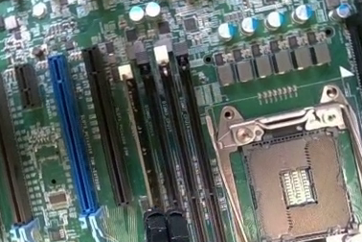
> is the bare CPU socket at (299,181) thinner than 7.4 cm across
Yes
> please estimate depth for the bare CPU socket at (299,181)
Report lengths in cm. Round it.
21 cm
